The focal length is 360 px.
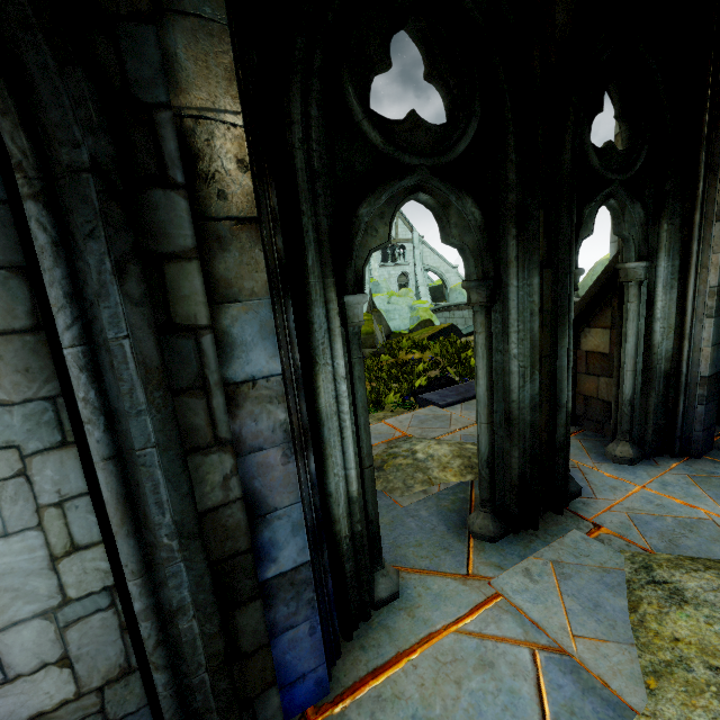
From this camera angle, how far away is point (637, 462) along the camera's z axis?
4.09m

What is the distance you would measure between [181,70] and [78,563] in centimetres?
196

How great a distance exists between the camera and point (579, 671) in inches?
80.7

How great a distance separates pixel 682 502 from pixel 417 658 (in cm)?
297

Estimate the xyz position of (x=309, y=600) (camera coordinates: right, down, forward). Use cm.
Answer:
(-27, 128, 192)

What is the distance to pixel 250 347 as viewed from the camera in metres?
1.59

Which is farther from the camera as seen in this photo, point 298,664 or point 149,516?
point 298,664

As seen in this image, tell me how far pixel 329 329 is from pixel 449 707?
7.08 feet

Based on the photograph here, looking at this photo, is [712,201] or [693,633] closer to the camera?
[693,633]

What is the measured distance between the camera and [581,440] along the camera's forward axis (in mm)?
4750

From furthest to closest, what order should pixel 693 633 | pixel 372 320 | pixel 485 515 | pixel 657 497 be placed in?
1. pixel 372 320
2. pixel 657 497
3. pixel 485 515
4. pixel 693 633

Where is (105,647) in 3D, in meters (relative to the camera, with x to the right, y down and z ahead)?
(-1.09, 1.23, 1.54)

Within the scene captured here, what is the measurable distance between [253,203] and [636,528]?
12.8ft

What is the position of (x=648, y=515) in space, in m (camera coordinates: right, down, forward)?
(2.61, 1.41, 3.26)

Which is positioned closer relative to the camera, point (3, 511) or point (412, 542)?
point (3, 511)

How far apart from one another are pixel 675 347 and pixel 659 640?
3060 mm

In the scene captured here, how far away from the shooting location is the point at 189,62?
134cm

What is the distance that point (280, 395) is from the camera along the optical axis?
1685mm

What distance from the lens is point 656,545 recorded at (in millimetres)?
2912

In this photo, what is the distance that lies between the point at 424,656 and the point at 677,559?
2065 mm

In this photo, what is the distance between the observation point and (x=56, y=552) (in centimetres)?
142

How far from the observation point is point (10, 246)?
124 centimetres

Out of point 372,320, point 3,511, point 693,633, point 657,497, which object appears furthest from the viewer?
point 372,320
